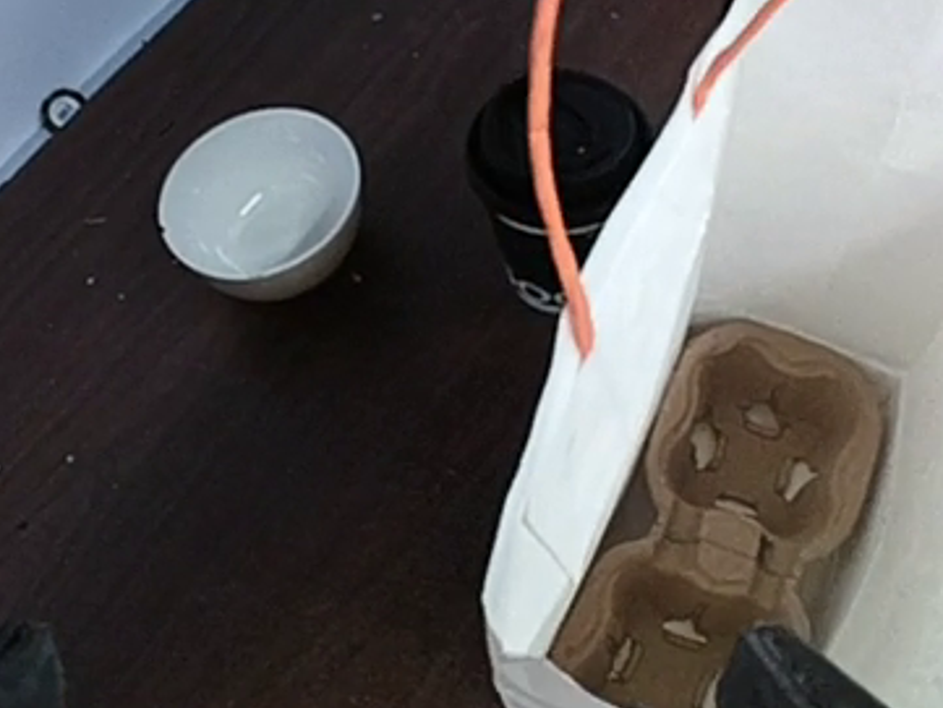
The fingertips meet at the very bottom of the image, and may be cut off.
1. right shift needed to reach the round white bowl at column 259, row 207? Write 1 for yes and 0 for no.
0
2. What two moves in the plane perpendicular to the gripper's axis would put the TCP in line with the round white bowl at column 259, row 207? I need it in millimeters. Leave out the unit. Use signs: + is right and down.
(-80, 120)
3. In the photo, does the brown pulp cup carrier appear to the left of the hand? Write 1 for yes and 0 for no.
0
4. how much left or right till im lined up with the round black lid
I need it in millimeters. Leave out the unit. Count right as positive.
93
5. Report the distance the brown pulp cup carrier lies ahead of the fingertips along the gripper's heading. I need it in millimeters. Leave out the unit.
263
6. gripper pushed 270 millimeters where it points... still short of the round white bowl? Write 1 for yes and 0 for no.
1
